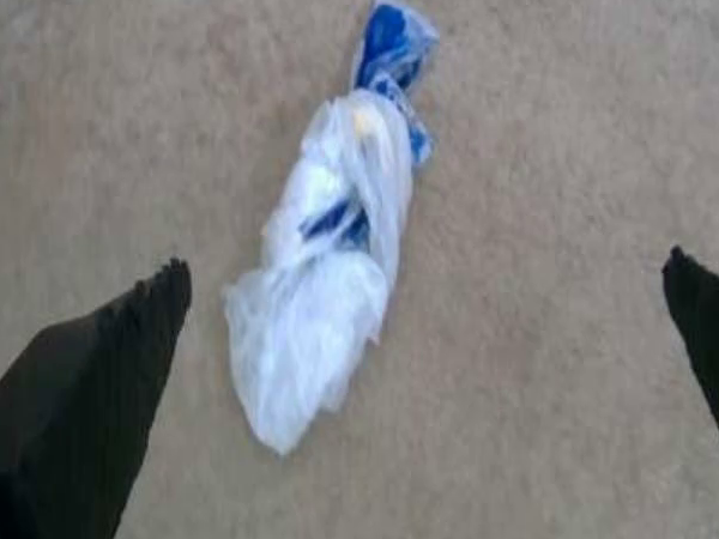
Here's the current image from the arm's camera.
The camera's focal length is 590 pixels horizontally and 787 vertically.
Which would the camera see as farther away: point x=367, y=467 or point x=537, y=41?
point x=537, y=41
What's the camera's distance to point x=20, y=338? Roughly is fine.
322 mm
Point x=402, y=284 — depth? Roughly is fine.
323 mm
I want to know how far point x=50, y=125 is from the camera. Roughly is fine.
349 mm
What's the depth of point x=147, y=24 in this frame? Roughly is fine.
361 mm
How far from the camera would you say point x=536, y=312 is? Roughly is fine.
318 mm
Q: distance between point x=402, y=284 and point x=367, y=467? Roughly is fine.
76 mm
